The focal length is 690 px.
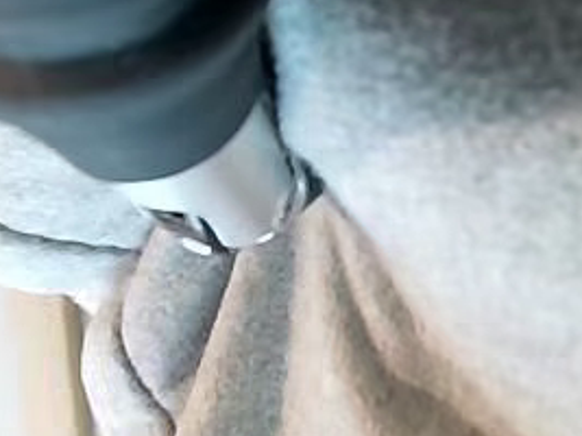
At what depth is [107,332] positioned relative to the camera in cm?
13.4

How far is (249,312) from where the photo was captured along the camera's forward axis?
4.97 inches

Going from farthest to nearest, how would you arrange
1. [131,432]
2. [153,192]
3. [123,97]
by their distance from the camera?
[131,432] > [153,192] > [123,97]

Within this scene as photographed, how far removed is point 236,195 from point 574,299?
5.1 cm

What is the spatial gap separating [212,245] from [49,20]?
0.197 feet

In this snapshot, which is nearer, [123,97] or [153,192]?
[123,97]

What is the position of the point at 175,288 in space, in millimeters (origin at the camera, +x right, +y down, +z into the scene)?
(-21, 13, 131)

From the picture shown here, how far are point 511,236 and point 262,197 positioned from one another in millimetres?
37

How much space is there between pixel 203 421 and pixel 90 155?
6.1 cm

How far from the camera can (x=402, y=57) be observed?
90 millimetres

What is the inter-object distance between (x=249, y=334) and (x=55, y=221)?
0.040 meters

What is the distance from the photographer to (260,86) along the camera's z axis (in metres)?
0.091

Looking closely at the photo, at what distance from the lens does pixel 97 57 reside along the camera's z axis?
0.220 feet

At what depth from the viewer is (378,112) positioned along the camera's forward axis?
9.5 cm

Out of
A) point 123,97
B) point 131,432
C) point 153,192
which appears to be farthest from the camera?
point 131,432

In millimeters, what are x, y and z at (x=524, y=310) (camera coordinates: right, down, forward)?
(34, 13, 103)

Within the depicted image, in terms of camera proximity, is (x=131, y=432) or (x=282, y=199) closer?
(x=282, y=199)

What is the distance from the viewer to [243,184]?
0.102 metres

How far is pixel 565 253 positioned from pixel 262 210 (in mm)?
45

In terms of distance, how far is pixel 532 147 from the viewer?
0.303 ft

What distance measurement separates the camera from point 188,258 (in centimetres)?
12.9

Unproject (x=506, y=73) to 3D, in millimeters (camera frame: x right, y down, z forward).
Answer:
(28, -19, 89)
